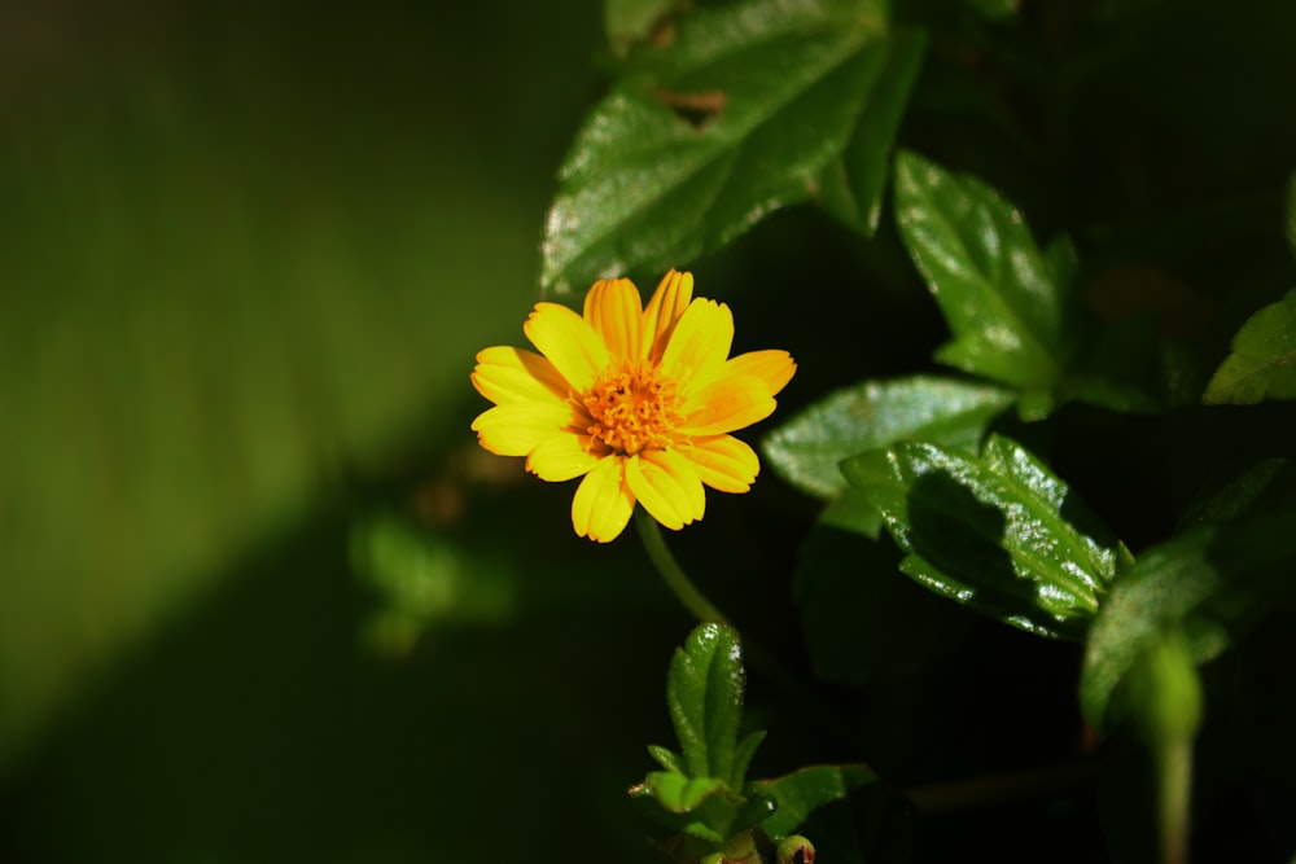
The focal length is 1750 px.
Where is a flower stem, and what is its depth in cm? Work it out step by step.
Location: (674, 571)
Edges: (635, 508), (718, 623)
Apparent span = sqrt((718 - 635)^2 + (623 - 508)^2) = 142 px
Physical span ≈ 1.2 cm
Depth = focal length * physical span / apparent span = 1750 * 1.2 / 142 = 14.8 cm
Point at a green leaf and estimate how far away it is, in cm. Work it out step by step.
Location: (990, 531)
Edges: (858, 456), (1102, 593)
Apparent span = sqrt((1102 - 858)^2 + (593 - 456)^2) = 280 px
Physical span ≈ 2.1 cm
Depth = focal length * physical span / apparent span = 1750 * 2.1 / 280 = 13.1 cm
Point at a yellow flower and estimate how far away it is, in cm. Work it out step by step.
Location: (630, 403)
Edges: (477, 390), (773, 400)
Apparent span = sqrt((773 - 477)^2 + (400 - 390)^2) = 296 px
Physical span ≈ 2.4 cm
Depth = focal length * physical span / apparent span = 1750 * 2.4 / 296 = 14.2 cm
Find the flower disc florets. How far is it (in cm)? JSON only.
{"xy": [633, 408], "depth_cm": 14.4}
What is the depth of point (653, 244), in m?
0.159
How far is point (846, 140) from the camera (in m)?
0.160
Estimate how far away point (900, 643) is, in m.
0.146
